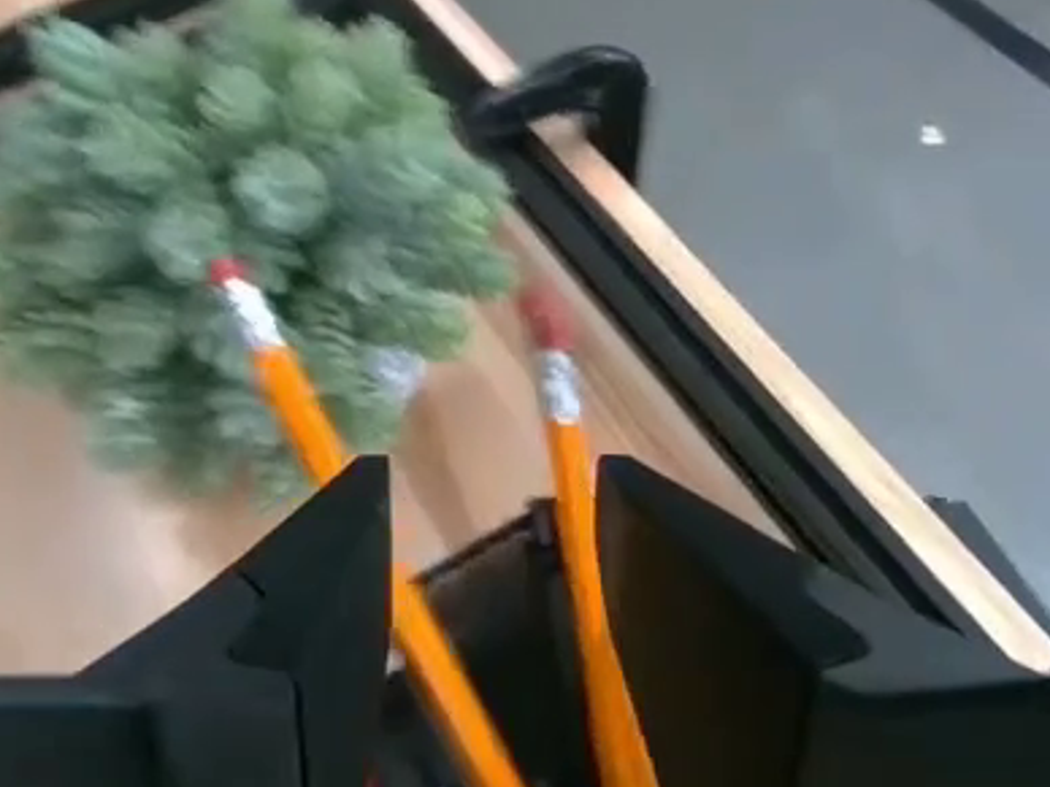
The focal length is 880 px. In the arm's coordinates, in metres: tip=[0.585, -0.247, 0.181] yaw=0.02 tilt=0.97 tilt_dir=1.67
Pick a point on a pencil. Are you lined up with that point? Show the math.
Pencil: pixel (434, 663)
Going straight down, the gripper lands at: (520, 670)
Gap right in the image ≈ -0.017 m
Gap up in the image ≈ -0.002 m
Image right, in the arm's axes = (cos(yaw), sin(yaw)) = (cos(0.02), sin(0.02)) = (1.000, 0.020)
Image up, in the arm's axes = (-sin(yaw), cos(yaw)) = (-0.020, 1.000)
Move = gap right * image right + gap up * image up = -0.017 * (1.000, 0.020) + (-0.002) * (-0.020, 1.000) = (-0.017, -0.002) m
New position = tip + move = (0.585, -0.247) + (-0.017, -0.002) = (0.568, -0.249) m
Length of the move = sqrt((-0.017)^2 + (-0.002)^2) = 0.017 m
Lined up (within 0.02 m)? 0.017 < 0.02, so yes
